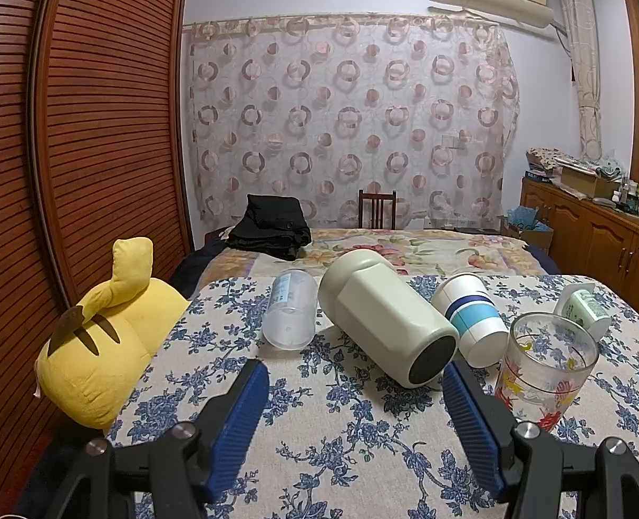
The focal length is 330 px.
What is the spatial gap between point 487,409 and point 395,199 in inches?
84.87

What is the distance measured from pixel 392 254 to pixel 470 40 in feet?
5.450

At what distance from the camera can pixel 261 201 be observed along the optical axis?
1395 millimetres

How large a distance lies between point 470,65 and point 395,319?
86.15 inches

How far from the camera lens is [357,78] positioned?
6.077ft

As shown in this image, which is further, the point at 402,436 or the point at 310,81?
the point at 310,81

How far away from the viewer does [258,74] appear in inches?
73.47

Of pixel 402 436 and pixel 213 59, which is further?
pixel 213 59

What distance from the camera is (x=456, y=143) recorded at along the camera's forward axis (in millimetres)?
1935

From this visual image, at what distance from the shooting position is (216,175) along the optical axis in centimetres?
213.7

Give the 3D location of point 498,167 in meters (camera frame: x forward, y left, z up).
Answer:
(1.935, -1.215, 0.661)

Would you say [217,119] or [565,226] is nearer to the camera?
[565,226]

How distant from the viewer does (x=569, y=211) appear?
1.462 metres

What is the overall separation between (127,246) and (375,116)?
70.57 inches

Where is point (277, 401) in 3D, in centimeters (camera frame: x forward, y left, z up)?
(26.5, 4.0, -12.4)

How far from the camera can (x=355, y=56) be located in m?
1.795

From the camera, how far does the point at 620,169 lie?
1.213 metres

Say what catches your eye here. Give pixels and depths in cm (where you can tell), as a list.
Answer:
- yellow plush toy [102, 336]: 50.1 cm
- frosted clear cup [290, 308]
- wooden wardrobe [70, 142]
- small green cup [583, 308]: 28.2 cm
- large pale green cup [385, 324]: 26.4 cm
- printed glass [544, 368]
